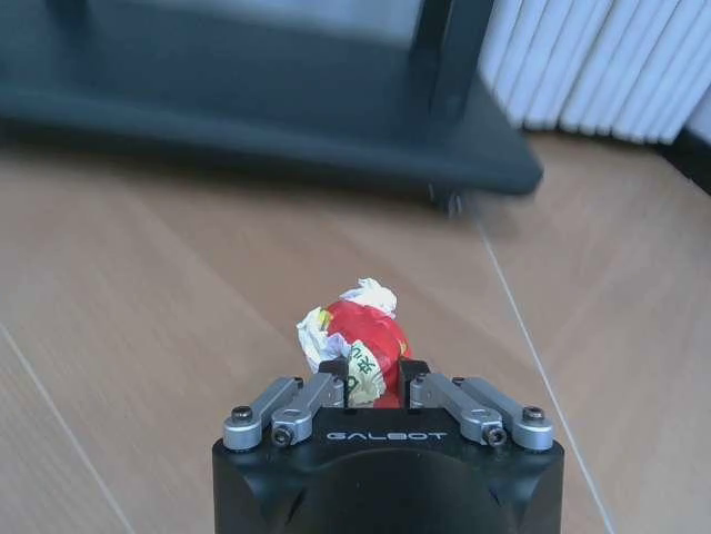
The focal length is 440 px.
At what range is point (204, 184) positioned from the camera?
475mm

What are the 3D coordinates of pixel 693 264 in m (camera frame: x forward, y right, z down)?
(0.520, 0.415, -0.008)

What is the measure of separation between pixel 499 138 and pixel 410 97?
0.410 feet

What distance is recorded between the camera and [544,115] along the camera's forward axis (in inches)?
27.20

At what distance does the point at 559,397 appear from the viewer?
33.3cm

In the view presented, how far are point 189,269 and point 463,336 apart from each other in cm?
24.1

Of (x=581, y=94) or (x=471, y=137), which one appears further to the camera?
(x=581, y=94)

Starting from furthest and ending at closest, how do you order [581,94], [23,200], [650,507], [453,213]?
1. [581,94]
2. [453,213]
3. [23,200]
4. [650,507]

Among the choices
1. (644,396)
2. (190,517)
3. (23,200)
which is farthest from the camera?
(23,200)

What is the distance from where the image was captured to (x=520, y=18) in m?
0.604

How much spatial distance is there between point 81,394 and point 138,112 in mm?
253

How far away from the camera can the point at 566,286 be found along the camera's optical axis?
444mm

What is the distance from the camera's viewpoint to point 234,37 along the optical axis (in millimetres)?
604

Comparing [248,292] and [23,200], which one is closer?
[248,292]

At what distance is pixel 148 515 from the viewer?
0.230 metres

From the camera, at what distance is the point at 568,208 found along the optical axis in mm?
570

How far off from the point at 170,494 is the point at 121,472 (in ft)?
0.104

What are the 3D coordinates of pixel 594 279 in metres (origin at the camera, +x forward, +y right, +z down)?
(0.460, 0.261, 0.009)

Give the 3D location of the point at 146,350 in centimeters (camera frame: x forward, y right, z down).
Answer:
(30.7, -14.5, 5.7)

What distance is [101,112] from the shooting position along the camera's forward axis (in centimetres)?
38.7

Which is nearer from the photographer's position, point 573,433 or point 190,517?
point 190,517

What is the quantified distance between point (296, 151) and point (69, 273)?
215 mm

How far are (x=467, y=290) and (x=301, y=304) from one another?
159 mm
